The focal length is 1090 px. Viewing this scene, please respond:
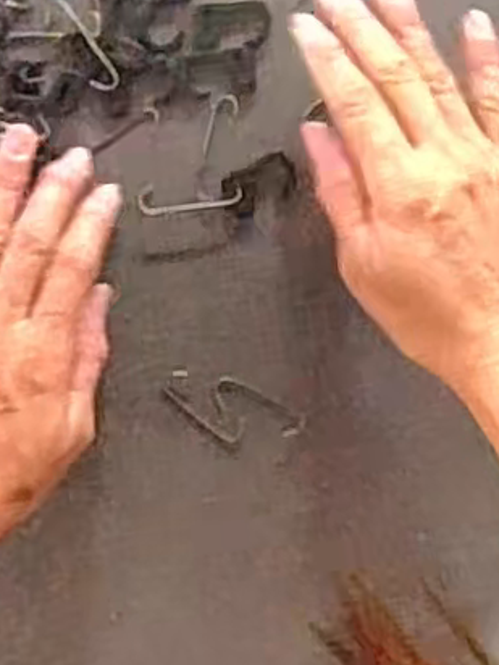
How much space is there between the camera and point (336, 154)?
400 millimetres

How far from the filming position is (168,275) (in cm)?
44.4

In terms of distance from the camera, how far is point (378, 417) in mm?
473

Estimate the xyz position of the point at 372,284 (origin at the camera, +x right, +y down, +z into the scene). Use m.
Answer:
(0.044, -0.018, 0.397)

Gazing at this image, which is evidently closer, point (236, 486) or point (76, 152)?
point (76, 152)

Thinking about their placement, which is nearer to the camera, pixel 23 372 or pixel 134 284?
pixel 23 372

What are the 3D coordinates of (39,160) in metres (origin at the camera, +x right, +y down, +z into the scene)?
(-0.081, -0.067, 0.413)

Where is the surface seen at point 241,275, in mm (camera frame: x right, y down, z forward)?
(-3, -24, 449)

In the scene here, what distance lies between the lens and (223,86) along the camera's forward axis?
1.410ft

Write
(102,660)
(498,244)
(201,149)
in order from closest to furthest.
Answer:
(498,244) < (201,149) < (102,660)

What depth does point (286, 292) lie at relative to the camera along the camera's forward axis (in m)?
0.45

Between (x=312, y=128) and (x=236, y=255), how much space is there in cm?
6.8

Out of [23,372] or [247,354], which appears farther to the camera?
[247,354]

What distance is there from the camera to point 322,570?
18.77 inches

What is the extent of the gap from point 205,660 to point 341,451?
4.26 inches

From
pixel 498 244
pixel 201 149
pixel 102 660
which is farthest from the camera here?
pixel 102 660

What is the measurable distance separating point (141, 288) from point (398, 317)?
109mm

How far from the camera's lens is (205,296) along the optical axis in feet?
1.47

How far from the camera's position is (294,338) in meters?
0.46

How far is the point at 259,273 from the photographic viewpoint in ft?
1.48

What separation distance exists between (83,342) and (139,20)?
0.424 ft

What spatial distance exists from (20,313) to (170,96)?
0.11 m

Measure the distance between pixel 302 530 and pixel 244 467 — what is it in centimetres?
3.8
